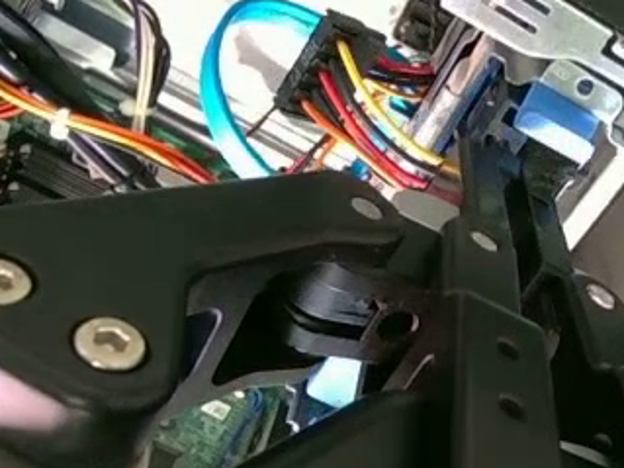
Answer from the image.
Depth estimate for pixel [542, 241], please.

Maybe 0.136 meters.

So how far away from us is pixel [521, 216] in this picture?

The camera is 0.146 meters from pixel [521, 216].

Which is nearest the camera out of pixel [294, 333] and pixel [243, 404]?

Going with pixel [294, 333].

